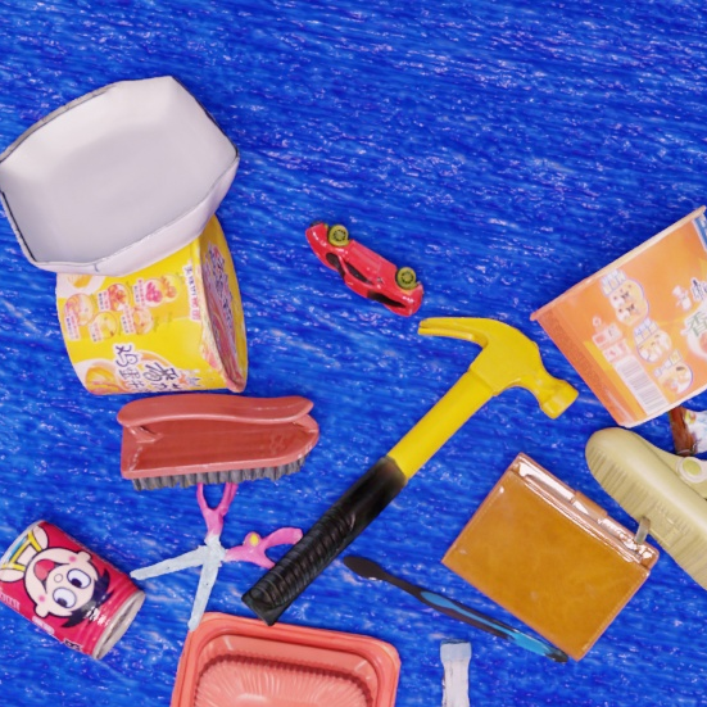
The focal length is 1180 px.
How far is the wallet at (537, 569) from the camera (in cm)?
88.2
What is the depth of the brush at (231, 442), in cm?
87.3
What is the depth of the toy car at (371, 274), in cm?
91.6
